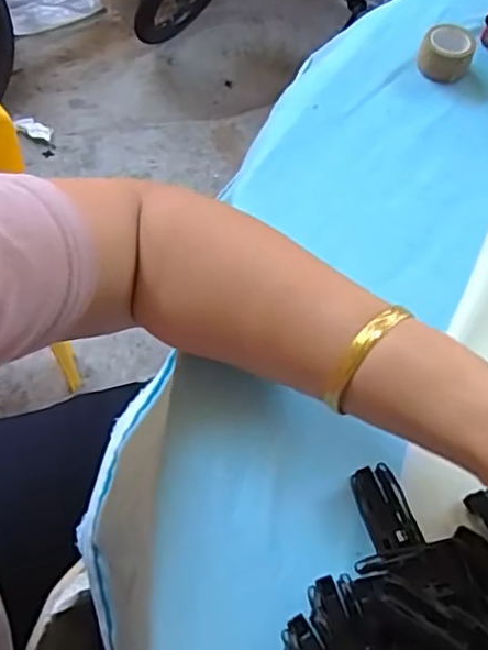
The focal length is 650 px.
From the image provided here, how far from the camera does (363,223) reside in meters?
0.41

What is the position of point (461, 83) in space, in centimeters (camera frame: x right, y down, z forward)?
(16.4, -18.3, 47.5)

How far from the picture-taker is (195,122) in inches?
63.43

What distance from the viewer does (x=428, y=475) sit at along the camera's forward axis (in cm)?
34.2

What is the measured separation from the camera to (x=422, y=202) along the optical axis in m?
0.42

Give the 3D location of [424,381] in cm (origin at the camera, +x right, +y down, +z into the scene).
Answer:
(6.9, 2.0, 26.0)

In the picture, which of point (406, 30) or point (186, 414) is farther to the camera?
point (406, 30)

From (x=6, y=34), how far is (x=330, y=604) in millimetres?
1588

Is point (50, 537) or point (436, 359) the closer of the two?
point (436, 359)

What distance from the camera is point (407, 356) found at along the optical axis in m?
0.27

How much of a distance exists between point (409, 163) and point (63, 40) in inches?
60.81

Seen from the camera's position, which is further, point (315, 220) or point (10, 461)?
point (10, 461)

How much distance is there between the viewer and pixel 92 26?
172.4 cm

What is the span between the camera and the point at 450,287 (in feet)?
1.30

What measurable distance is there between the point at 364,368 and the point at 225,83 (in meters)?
1.53

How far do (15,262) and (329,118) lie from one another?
270 mm

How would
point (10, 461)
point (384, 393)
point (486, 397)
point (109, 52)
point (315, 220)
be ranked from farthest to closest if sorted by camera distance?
point (109, 52)
point (10, 461)
point (315, 220)
point (384, 393)
point (486, 397)

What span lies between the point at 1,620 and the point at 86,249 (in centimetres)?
27.8

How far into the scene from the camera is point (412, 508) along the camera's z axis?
33.9 centimetres

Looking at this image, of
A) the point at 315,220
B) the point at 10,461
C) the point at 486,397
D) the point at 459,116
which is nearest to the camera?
the point at 486,397

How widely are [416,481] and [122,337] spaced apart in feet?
3.12

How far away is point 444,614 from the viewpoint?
283mm

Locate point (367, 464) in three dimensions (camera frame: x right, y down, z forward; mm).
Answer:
(61, 67, 340)
